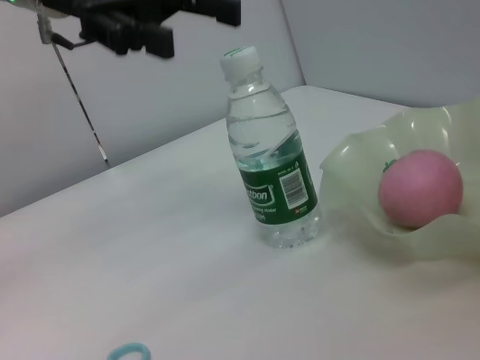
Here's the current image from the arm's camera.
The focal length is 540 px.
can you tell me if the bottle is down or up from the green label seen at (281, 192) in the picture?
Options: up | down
up
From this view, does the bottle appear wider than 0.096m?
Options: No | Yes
No
